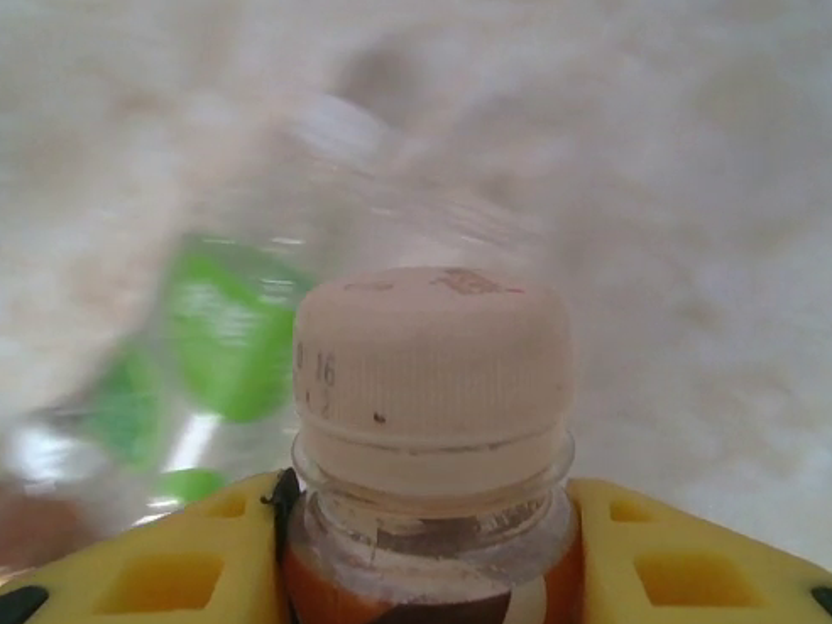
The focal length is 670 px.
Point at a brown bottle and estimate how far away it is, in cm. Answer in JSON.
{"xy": [437, 548], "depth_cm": 6.8}
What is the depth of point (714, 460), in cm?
20.8
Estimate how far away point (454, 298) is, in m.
0.071
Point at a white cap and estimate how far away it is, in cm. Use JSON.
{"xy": [433, 376], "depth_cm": 6.5}
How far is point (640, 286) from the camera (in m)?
0.219
